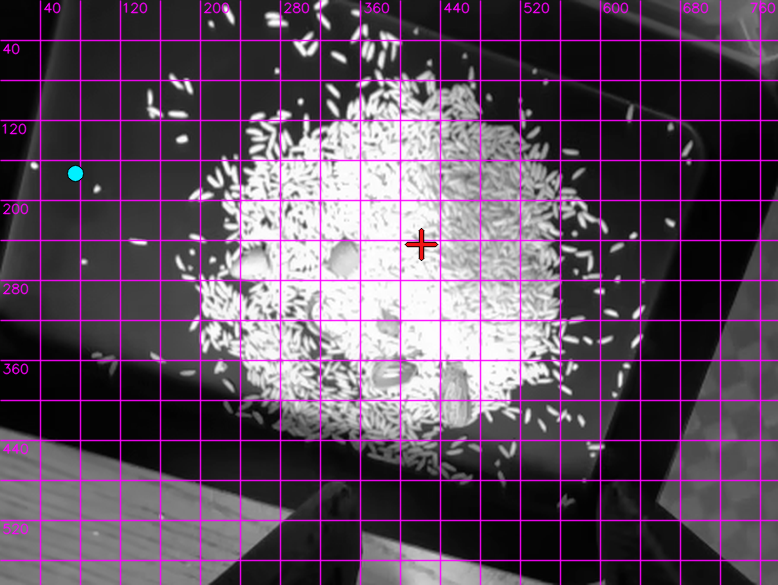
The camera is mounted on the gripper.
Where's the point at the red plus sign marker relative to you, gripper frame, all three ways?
2.0 cm left, 0.1 cm up, 13.3 cm forward.

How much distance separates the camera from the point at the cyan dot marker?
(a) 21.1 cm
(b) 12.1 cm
(a) 21.1 cm

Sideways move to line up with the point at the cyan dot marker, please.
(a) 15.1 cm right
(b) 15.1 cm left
(b) 15.1 cm left

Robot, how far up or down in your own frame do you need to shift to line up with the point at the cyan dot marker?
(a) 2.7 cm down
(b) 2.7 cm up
(b) 2.7 cm up

